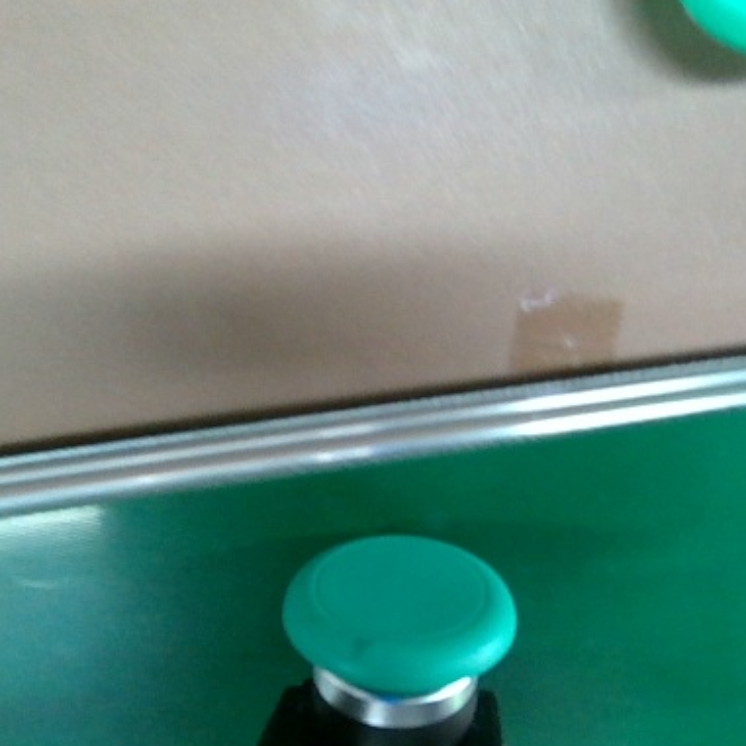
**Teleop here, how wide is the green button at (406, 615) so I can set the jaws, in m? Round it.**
0.04 m

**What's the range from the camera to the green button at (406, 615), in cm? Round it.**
13 cm

